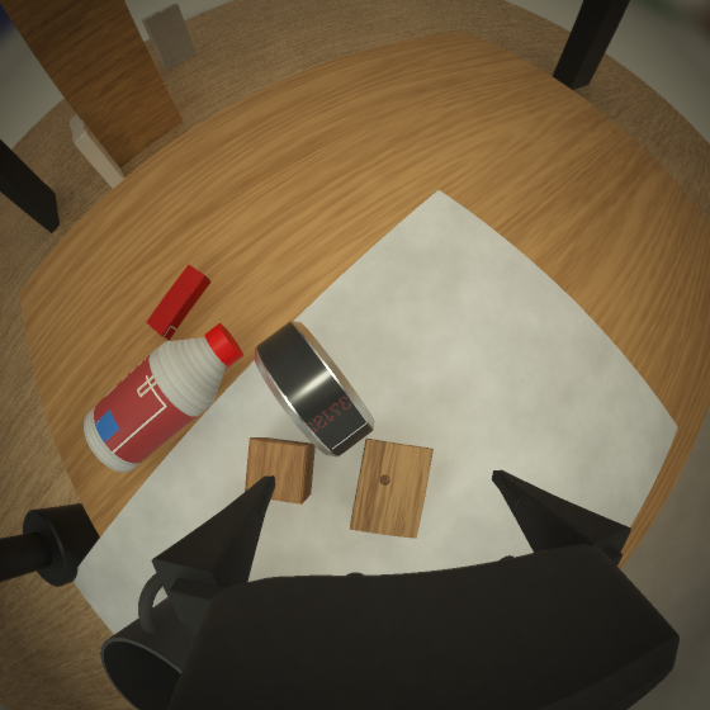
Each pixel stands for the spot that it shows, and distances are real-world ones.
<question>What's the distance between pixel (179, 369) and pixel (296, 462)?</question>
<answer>around 98 millimetres</answer>
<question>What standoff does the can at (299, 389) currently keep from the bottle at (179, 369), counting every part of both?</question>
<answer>around 20 millimetres</answer>
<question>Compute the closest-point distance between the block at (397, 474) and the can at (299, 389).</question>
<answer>around 4 millimetres</answer>
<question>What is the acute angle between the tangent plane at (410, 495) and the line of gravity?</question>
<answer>around 90 degrees</answer>
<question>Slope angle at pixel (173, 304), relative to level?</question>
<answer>around 1 degree</answer>
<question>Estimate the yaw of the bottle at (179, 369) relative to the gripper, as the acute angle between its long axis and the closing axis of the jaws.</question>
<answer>around 37 degrees</answer>
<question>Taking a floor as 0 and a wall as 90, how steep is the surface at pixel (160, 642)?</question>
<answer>around 90 degrees</answer>
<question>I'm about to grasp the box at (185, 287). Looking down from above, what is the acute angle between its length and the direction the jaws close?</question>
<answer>around 57 degrees</answer>
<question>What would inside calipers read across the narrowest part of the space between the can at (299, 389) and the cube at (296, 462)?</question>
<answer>around 8 millimetres</answer>
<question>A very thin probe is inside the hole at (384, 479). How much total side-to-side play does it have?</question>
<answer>around 7 millimetres</answer>
